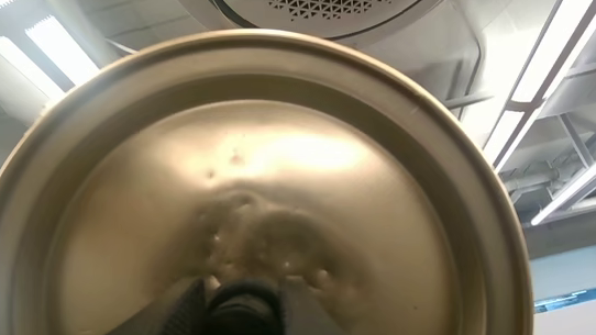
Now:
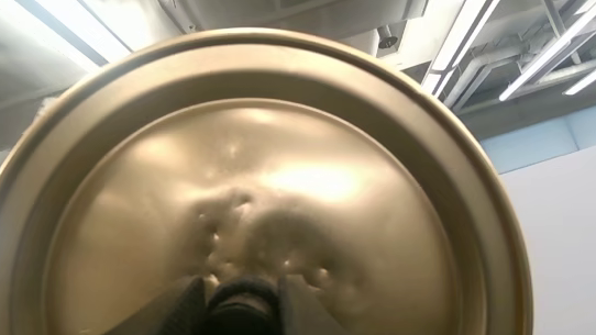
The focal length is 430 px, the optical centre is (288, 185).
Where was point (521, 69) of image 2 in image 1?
[552, 196]
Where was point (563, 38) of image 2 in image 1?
[593, 168]
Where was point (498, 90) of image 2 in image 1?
[530, 214]
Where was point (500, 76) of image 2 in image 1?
[531, 201]
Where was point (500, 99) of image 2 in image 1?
[532, 223]
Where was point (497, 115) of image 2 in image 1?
[530, 239]
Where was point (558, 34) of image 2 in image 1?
[586, 165]
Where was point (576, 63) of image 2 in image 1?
out of view
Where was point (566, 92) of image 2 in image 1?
out of view
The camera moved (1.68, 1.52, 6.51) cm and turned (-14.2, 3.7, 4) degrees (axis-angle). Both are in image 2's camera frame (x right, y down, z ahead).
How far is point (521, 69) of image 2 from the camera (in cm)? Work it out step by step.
Same point in image 1: (552, 196)
Lens distortion: small
With the camera's turn undone = (552, 196) rotated by (14.2, -3.7, -4) degrees = (519, 72)
Parallax in y = 72 - 69 = 3 px, too small to triangulate
Depth by eye ≈ 348.4 cm
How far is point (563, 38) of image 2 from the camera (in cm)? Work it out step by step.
Same point in image 1: (593, 168)
Lens distortion: small
With the camera's turn undone = (593, 168) rotated by (14.2, -3.7, -4) degrees = (560, 40)
Parallax in x = 560 - 563 = -3 px, too small to triangulate
Depth by eye ≈ 287.4 cm
